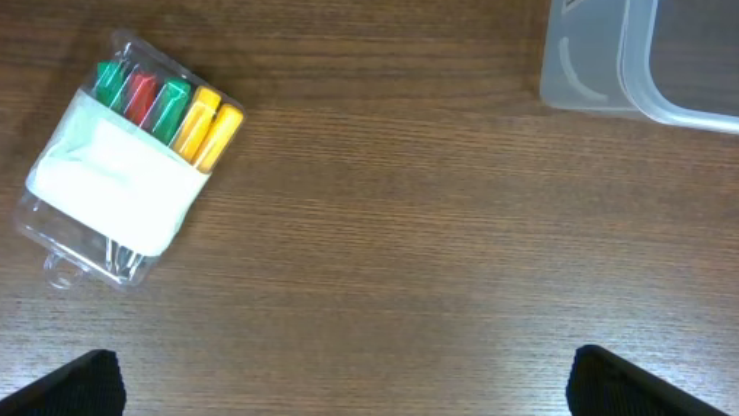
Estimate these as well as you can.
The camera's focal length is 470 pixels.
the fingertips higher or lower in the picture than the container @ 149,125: lower
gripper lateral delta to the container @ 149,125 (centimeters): left by 9
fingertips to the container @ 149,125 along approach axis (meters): 0.14
